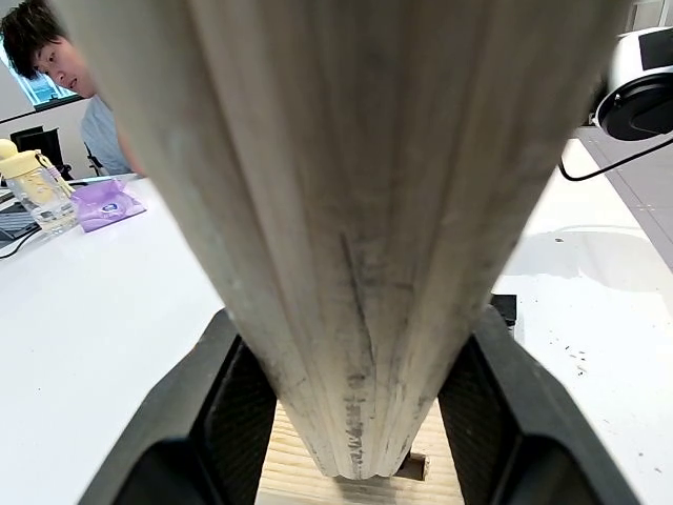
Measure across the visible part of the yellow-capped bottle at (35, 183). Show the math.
Real span ≈ 8.6 cm
Edges: (18, 198), (55, 168)
Apparent span = √((55 - 18)² + (198 - 168)²) = 48 px
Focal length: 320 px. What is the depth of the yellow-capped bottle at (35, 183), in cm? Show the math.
Depth = focal length × real span / apparent span = 320 × 8.6 / 48 = 57.3 cm
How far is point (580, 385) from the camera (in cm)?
21.8
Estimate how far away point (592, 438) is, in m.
0.051
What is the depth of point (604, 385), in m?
0.214
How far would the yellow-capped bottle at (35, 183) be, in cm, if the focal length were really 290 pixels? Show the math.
Depth = focal length × real span / apparent span = 290 × 8.6 / 48 = 52.0 cm
